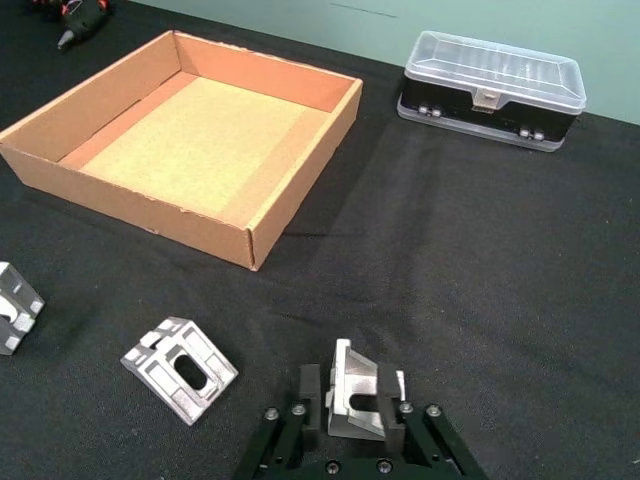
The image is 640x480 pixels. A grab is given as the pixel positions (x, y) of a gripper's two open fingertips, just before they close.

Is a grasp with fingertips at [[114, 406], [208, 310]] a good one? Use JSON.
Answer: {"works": true}

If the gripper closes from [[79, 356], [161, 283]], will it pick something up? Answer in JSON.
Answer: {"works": false, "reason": "misses"}

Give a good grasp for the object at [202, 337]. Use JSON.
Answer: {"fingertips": [[132, 408], [216, 326]]}

